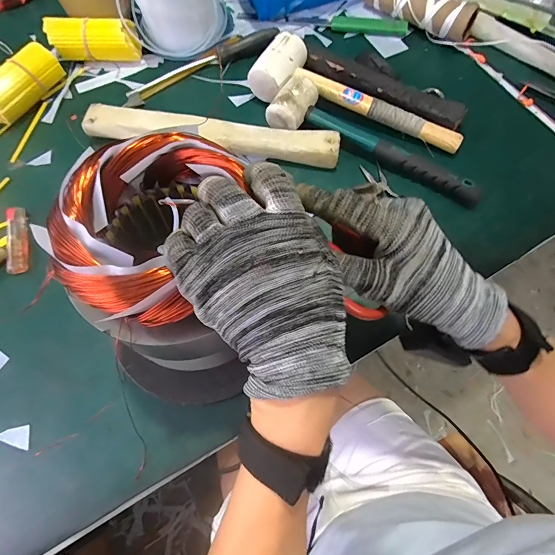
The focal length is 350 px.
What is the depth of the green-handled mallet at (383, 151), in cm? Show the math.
Edge pixels: (268, 104), (481, 191)
Real size ≈ 29.0 cm
Size in pixels = √((481 − 268)² + (191 − 104)²) = 230 px
Depth = focal length × real size / size in pixels = 350 × 29.0 / 230 = 44.1 cm
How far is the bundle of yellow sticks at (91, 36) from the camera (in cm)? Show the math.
Edge pixels: (47, 40), (140, 43)
Real size ≈ 14.0 cm
Size in pixels = √((140 − 47)² + (43 − 40)²) = 93 px
Depth = focal length × real size / size in pixels = 350 × 14.0 / 93 = 52.7 cm
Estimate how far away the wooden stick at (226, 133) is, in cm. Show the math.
Edge pixels: (83, 121), (339, 151)
Real size ≈ 34.0 cm
Size in pixels = √((339 − 83)² + (151 − 121)²) = 258 px
Depth = focal length × real size / size in pixels = 350 × 34.0 / 258 = 46.1 cm
